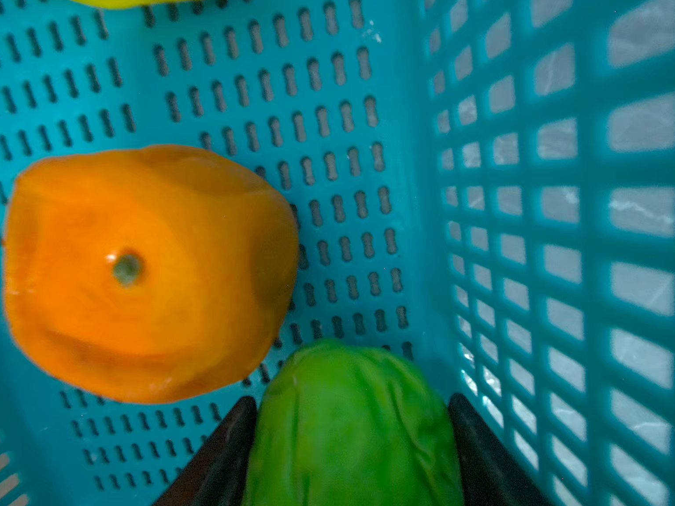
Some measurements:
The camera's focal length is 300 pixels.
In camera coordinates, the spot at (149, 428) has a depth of 14.8 cm.
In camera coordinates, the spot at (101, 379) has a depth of 8.1 cm.
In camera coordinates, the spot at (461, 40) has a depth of 7.0 cm.
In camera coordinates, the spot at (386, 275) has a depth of 11.7 cm.
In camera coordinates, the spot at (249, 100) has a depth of 10.7 cm.
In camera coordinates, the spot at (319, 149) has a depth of 10.9 cm.
